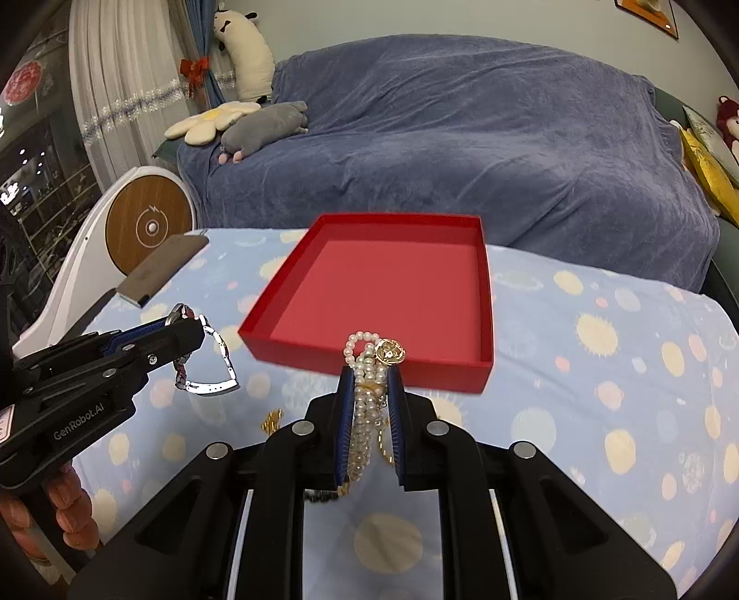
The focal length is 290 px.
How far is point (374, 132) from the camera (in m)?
1.006
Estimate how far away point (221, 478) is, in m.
0.053
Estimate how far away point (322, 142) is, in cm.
96.3
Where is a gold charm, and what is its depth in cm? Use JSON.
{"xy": [390, 353], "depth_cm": 12.7}
